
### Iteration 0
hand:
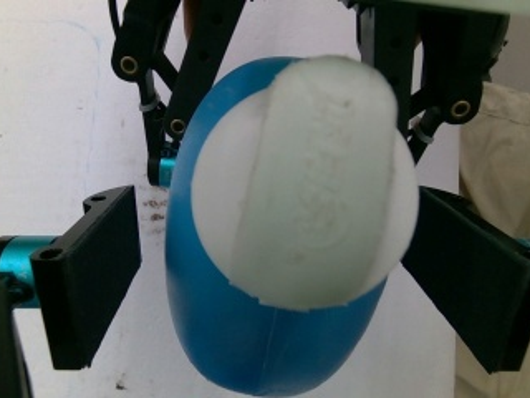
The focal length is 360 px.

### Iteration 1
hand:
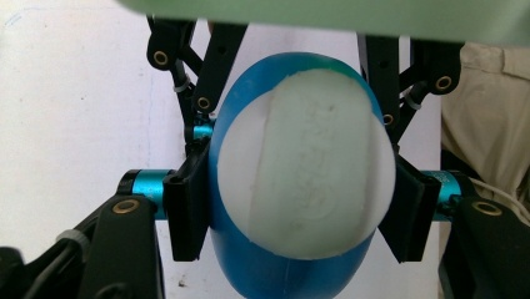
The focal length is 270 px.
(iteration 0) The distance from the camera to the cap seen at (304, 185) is 71 millimetres.
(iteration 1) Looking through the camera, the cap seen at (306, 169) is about 62 millimetres away.
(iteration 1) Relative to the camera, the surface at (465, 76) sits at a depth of 388 millimetres.
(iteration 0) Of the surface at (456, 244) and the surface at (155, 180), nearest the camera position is the surface at (456, 244).
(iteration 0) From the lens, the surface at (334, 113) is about 69 millimetres away.
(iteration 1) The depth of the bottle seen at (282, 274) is 81 millimetres.
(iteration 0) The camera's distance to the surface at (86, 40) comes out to 297 millimetres.
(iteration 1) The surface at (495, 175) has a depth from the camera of 389 millimetres.
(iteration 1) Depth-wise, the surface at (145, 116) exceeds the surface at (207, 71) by 164 millimetres.
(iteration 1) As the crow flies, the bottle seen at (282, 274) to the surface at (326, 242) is 24 millimetres.
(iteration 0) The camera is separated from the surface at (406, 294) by 288 millimetres.
